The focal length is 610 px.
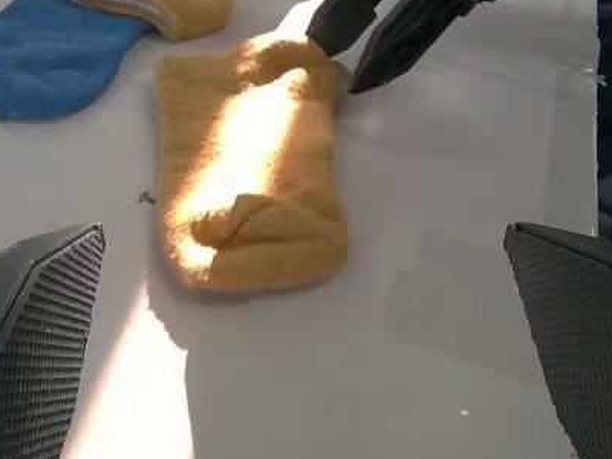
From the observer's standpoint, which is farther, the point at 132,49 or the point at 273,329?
the point at 132,49

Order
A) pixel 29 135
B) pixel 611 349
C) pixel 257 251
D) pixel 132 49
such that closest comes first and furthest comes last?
pixel 611 349 < pixel 257 251 < pixel 29 135 < pixel 132 49

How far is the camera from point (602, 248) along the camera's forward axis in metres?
0.087

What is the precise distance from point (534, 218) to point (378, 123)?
0.087 metres

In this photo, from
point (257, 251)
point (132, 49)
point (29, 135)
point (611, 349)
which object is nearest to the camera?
point (611, 349)

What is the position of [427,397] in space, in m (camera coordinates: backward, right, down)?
(-0.213, 0.041, 0.057)

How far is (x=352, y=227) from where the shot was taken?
261 mm

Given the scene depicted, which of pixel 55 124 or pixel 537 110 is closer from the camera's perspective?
pixel 55 124

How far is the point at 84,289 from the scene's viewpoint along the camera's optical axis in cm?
9.3

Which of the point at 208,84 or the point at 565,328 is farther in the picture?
the point at 208,84

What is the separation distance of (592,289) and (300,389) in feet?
0.455

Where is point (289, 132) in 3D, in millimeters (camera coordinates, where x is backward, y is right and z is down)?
(-281, -8, -45)

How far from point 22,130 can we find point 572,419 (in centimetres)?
26.5

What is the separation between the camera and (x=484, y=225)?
27.2 centimetres

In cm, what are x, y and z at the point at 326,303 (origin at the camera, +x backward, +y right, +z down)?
(-23.2, 0.7, 2.8)

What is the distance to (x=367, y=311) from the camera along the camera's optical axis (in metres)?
0.232

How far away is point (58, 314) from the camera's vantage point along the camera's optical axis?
0.262 ft

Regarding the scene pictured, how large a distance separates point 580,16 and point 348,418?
0.340 m

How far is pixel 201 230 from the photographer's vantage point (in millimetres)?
236

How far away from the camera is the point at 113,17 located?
0.341 meters

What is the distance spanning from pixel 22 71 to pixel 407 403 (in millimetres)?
244

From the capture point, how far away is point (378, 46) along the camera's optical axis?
282 millimetres
